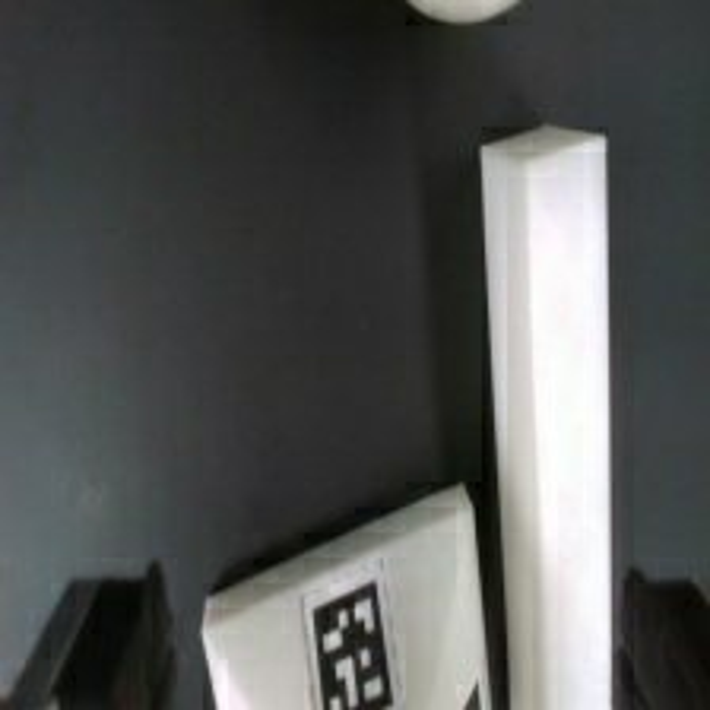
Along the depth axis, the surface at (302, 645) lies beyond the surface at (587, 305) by 2.2 cm.
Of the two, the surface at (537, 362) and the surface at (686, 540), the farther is the surface at (686, 540).
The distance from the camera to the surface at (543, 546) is 13.8 cm.
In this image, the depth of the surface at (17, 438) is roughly 14.4 cm.
